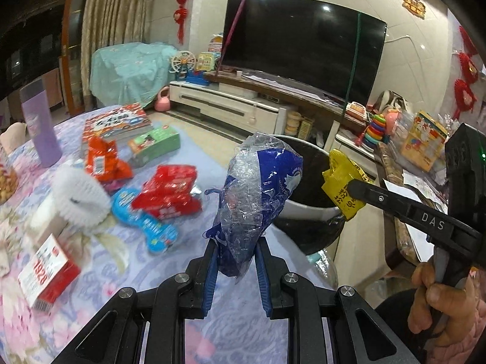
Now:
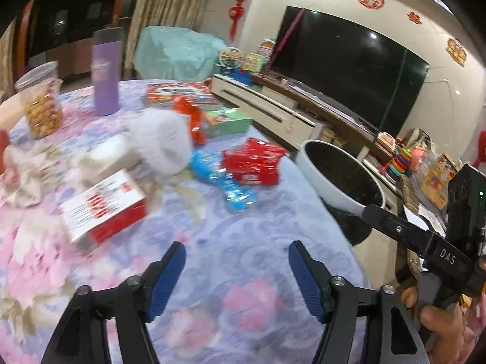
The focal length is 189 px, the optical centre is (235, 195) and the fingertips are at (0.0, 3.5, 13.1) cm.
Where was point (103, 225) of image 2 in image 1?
[47, 289]
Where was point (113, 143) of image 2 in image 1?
[46, 205]
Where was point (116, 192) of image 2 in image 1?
[49, 258]
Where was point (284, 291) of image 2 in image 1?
[214, 335]
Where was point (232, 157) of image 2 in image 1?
[140, 196]
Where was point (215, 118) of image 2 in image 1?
[141, 144]
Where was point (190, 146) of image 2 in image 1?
[104, 192]
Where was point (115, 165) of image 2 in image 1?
[49, 228]
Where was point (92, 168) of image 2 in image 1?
[33, 236]
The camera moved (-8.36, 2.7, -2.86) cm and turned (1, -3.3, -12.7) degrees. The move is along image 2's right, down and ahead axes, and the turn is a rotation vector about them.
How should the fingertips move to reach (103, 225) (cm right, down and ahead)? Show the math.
Match in image 1: (47, 289)
Lens distortion: too large to triangulate
Depth ≈ 13.5 cm
Right of the camera ≈ -11.5 cm
Down from the camera ≈ 2.6 cm
From the fingertips = (right, down, depth) − fingertips = (-11.5, 2.6, 13.5) − (0.0, 3.5, 13.1) = (-11.5, -0.9, 0.4) cm
Between the fingers? no
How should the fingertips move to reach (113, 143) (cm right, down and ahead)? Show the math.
Match in image 1: (46, 205)
Lens distortion: too large to triangulate
Depth ≈ 19.5 cm
Right of the camera ≈ -15.3 cm
Down from the camera ≈ -6.5 cm
From the fingertips = (right, down, depth) − fingertips = (-15.3, -6.5, 19.5) − (0.0, 3.5, 13.1) = (-15.3, -10.0, 6.4) cm
Between the fingers? no
